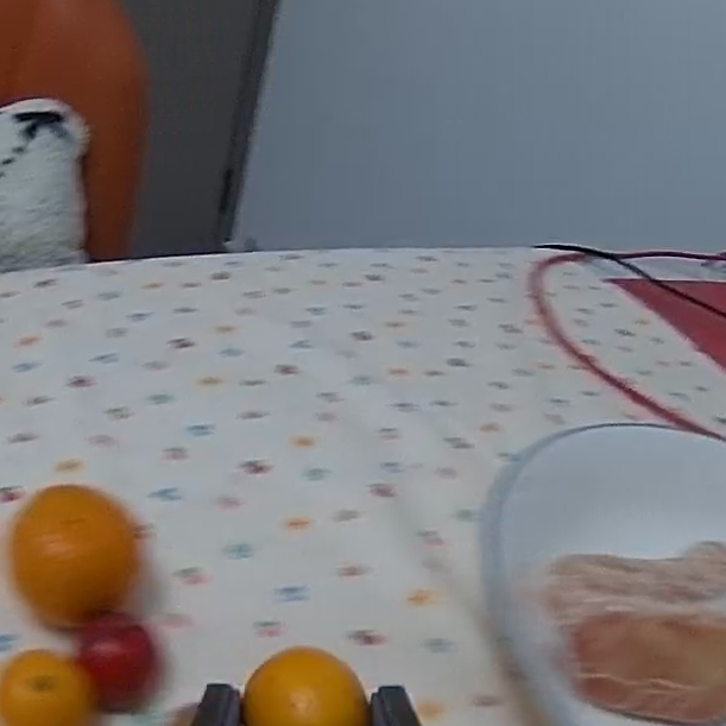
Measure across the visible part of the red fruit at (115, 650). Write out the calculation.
Physical size ≈ 2.5 cm
Edges: (100, 618), (142, 705)
Apparent size = sqrt((142 - 100)^2 + (705 - 618)^2) = 97 px
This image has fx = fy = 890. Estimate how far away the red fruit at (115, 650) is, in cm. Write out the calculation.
Distance = focal length * physical size / apparent size = 890 * 2.5 / 97 = 22.9 cm
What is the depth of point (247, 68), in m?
1.797
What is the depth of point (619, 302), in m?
0.526
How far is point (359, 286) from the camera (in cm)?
46.0
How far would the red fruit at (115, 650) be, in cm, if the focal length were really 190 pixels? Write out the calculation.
Distance = focal length * physical size / apparent size = 190 * 2.5 / 97 = 4.9 cm
